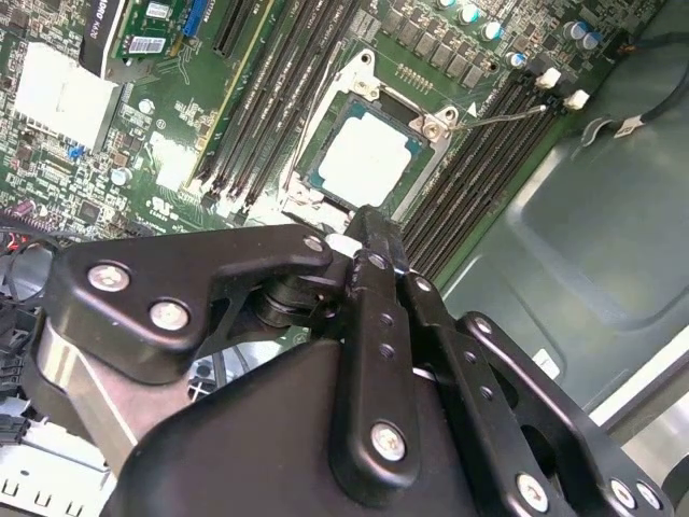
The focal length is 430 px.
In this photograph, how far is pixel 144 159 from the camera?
0.25 meters

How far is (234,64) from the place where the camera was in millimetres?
230

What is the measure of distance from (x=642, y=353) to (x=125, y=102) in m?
0.27

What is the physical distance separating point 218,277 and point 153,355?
23 millimetres

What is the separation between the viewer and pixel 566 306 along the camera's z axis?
186 mm

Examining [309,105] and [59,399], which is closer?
[59,399]

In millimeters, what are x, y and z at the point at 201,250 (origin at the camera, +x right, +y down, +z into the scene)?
(-29, -1, 88)

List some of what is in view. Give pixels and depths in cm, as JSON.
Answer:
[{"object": "cpu", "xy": [366, 161], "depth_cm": 24.4}]

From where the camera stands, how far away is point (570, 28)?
219 millimetres

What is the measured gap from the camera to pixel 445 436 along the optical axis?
0.254 ft

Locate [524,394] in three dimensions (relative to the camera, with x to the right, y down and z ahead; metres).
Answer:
(0.045, 0.034, 0.104)

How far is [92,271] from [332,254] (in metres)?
0.06

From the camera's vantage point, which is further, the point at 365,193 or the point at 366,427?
the point at 365,193

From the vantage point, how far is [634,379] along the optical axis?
0.438 ft

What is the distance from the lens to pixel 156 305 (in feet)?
0.23

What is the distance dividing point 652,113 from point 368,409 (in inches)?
8.18

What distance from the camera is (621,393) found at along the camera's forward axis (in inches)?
5.35
